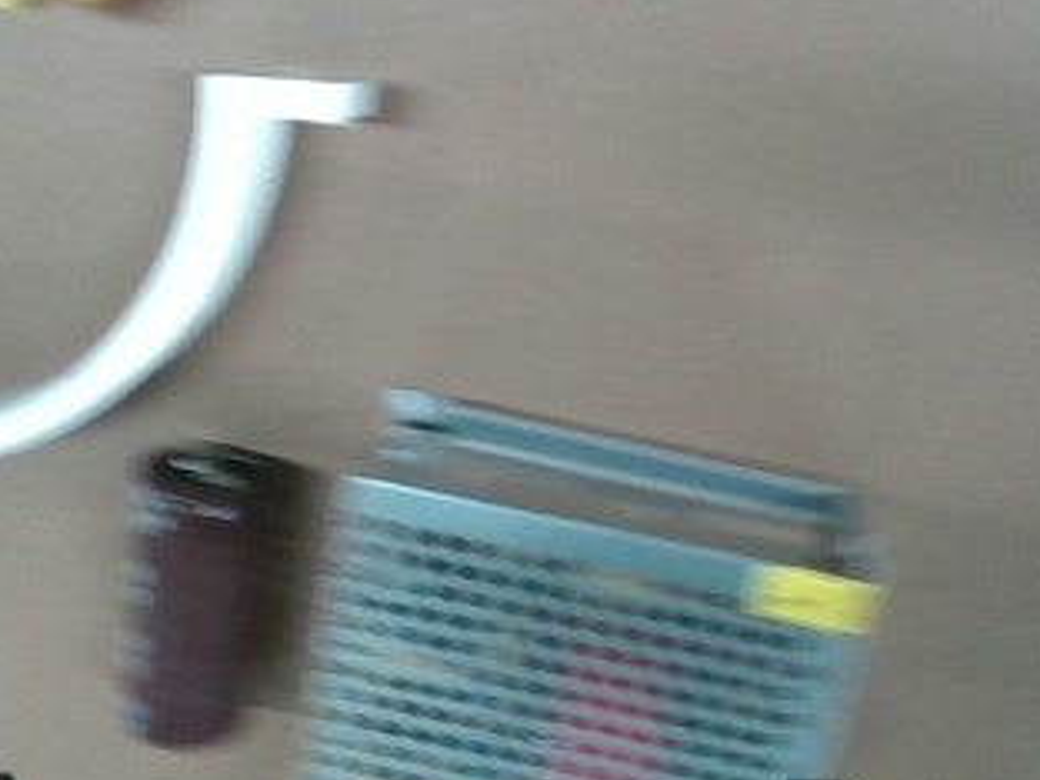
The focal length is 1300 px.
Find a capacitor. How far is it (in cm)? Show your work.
Pixel: (215, 511)
Opposite edges: (187, 744), (220, 443)
Apparent span = √((220 - 187)² + (744 - 443)²) = 303 px
Real span ≈ 6.6 cm
Distance = focal length · real span / apparent span = 1300 · 6.6 / 303 = 28.3 cm
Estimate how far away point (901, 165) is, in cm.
25.5
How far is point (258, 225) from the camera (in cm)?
27.2
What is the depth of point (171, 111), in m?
0.270
